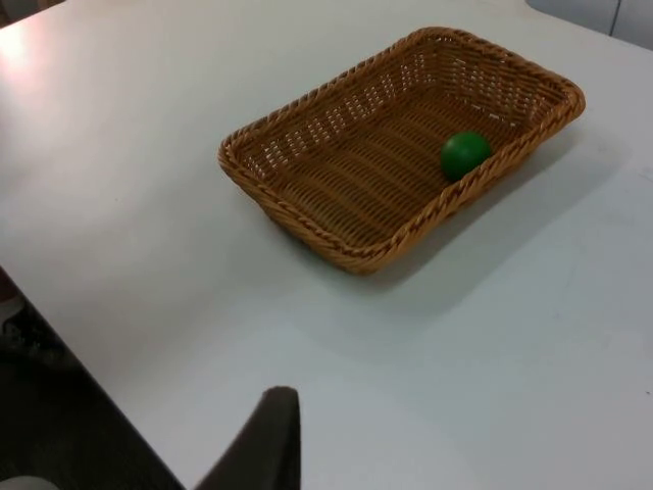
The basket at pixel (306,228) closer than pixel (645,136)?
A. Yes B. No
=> A. Yes
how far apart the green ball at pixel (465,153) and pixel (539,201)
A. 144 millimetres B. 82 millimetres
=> B. 82 millimetres
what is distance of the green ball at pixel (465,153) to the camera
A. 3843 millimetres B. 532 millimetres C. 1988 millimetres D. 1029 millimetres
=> B. 532 millimetres
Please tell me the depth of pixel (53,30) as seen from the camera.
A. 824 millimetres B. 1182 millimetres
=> A. 824 millimetres
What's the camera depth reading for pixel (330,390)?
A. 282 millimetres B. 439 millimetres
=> B. 439 millimetres
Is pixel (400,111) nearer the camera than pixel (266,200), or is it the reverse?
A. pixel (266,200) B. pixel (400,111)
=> A. pixel (266,200)
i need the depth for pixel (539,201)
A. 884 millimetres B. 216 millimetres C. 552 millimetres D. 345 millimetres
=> C. 552 millimetres
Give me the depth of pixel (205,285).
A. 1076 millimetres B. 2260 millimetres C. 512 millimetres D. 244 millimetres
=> C. 512 millimetres
